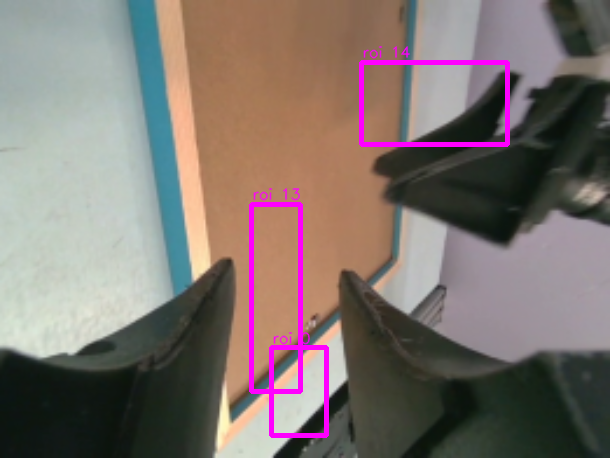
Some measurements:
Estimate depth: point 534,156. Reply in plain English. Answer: Roughly 23.3cm from the viewpoint.
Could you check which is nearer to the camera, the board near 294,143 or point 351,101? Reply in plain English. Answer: The board near 294,143 is closer.
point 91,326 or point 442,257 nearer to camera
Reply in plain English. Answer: Going with point 91,326.
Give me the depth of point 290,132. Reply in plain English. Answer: 29.8cm or so.
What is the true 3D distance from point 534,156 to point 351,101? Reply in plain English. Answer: Estimated: 17.4cm.
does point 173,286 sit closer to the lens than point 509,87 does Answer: Yes
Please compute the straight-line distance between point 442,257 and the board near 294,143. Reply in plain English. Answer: It's about 57.4cm.
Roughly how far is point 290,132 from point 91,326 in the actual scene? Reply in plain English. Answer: ~18.1cm
